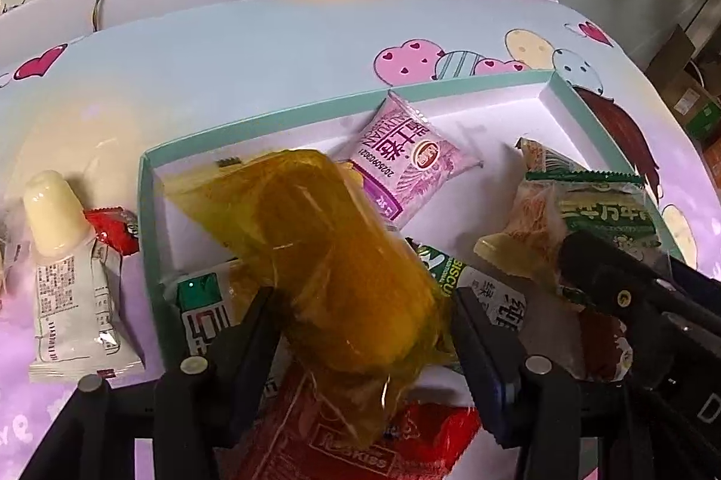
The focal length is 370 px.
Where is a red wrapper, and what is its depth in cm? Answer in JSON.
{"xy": [358, 460], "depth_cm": 9.8}
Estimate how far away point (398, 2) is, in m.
0.313
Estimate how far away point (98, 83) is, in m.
0.212
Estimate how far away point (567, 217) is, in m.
0.132
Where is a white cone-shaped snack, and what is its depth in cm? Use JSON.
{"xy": [55, 214], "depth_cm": 13.5}
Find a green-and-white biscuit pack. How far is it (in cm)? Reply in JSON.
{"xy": [200, 311], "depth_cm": 13.1}
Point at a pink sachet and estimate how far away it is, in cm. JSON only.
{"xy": [413, 164], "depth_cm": 16.9}
